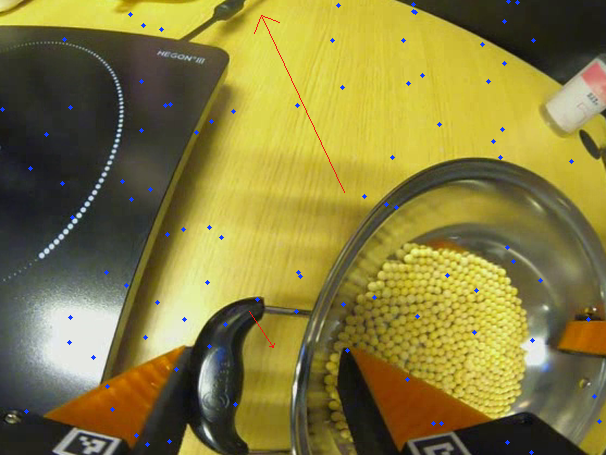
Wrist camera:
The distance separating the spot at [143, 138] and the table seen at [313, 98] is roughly 153 millimetres.
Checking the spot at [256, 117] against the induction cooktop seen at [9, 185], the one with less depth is the induction cooktop seen at [9, 185].
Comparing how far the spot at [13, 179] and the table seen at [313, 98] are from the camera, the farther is the table seen at [313, 98].
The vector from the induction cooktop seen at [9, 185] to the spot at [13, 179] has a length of 5 millimetres.
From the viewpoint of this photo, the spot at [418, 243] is 222 millimetres away.
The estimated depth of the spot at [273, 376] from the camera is 186 millimetres.
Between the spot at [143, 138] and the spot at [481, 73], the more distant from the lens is the spot at [481, 73].
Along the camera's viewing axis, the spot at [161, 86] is 177 millimetres out.
